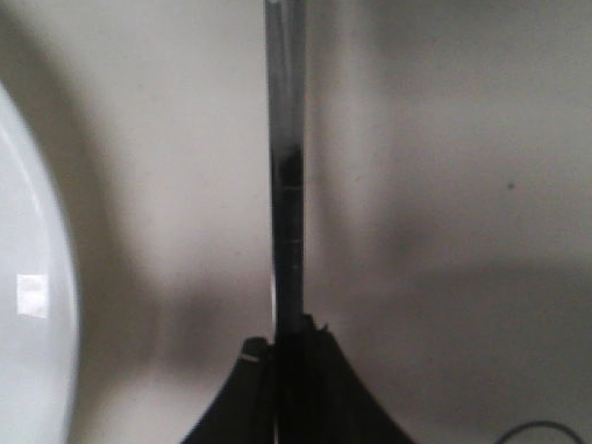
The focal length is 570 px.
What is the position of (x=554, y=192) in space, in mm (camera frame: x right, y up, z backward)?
(59, 7, -134)

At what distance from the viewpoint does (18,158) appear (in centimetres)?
12.7

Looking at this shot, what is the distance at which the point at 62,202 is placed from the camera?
0.427 ft

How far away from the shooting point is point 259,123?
135 millimetres

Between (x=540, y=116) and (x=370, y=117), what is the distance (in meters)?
0.04

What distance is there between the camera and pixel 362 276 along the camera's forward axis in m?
0.14

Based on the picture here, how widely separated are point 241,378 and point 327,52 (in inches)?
3.03

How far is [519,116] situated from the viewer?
0.435ft

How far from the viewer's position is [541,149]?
0.13 meters

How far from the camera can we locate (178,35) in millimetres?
133

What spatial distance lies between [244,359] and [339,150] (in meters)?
0.06

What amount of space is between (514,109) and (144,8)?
0.289ft

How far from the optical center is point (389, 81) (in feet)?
0.44

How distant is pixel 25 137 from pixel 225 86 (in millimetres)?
45

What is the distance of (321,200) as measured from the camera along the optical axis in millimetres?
136

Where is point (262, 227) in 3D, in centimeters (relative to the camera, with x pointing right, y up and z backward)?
(-0.8, -0.1, -13.7)

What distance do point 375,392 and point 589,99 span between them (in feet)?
0.27

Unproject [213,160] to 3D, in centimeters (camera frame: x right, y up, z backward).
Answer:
(-2.0, 1.5, -13.6)
